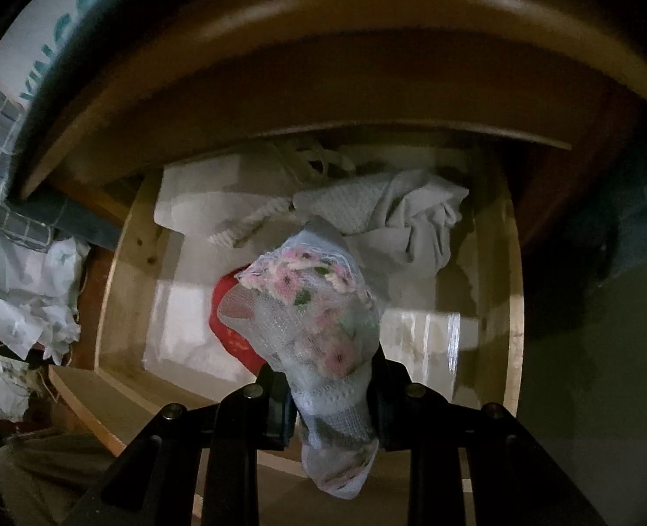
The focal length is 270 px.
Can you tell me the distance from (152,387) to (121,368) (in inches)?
2.41

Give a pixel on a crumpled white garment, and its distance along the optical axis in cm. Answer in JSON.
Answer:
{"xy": [412, 219], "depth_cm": 15.9}

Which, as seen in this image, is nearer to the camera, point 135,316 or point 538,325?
point 538,325

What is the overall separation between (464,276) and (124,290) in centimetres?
33.9

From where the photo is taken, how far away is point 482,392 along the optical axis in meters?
0.151

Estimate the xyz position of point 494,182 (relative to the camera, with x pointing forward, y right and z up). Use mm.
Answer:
(157, 120, 58)

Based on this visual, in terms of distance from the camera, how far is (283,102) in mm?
94

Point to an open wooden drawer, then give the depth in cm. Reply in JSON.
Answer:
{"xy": [515, 324], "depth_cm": 12.2}

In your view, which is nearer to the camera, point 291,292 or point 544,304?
point 291,292

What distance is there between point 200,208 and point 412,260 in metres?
0.203

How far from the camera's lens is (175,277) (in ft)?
0.919

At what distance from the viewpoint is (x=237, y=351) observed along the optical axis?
0.643 ft

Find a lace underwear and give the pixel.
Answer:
(315, 306)

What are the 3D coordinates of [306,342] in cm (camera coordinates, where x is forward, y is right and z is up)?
(8.2, -0.5, -2.5)

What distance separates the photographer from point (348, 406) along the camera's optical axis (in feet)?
0.260

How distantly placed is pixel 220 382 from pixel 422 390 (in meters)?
0.213

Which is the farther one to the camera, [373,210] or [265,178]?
[265,178]

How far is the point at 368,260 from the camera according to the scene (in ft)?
0.571

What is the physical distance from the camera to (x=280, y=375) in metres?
0.087

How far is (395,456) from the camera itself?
143mm
